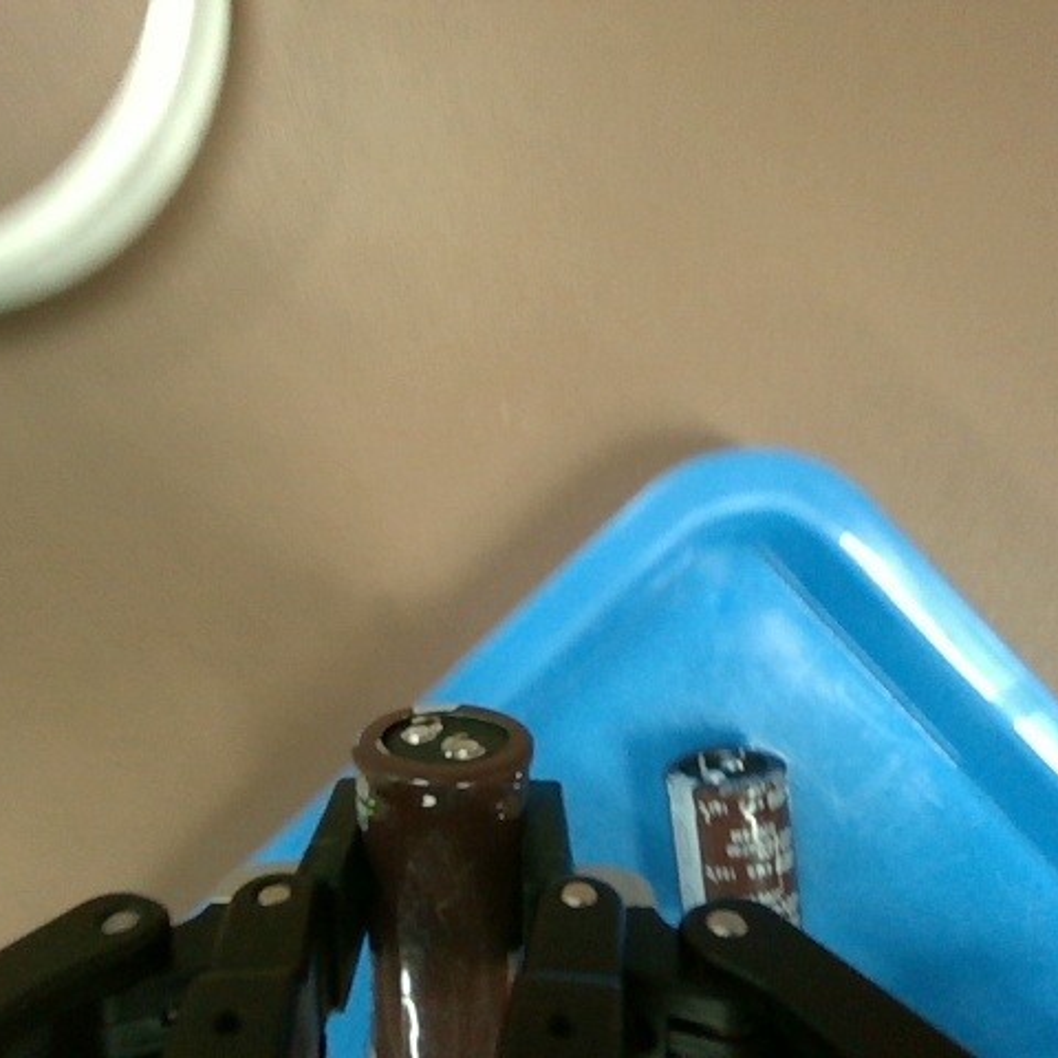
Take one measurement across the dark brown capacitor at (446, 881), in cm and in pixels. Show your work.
Actual size: about 2.2 cm
Endpoints: (378, 881), (519, 881)
Size in the image = 519 - 378 = 141 px
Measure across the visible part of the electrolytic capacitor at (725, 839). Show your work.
Actual size: about 2.8 cm
Endpoints: (675, 845), (791, 833)
Size in the image = sqrt((791 - 675)^2 + (845 - 833)^2) = 117 px
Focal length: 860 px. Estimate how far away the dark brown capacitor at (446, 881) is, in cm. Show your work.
Distance from the camera = focal length * actual size / size in the image = 860 * 2.2 / 141 = 13.4 cm
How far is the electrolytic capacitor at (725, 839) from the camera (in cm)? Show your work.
Distance from the camera = focal length * actual size / size in the image = 860 * 2.8 / 117 = 20.6 cm
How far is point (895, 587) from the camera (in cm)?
19.3
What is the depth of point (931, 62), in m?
0.216
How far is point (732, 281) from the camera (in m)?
0.222
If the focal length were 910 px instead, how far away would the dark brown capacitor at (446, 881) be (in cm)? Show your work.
Distance from the camera = focal length * actual size / size in the image = 910 * 2.2 / 141 = 14.2 cm
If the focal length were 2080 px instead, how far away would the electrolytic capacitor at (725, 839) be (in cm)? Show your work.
Distance from the camera = focal length * actual size / size in the image = 2080 * 2.8 / 117 = 49.8 cm
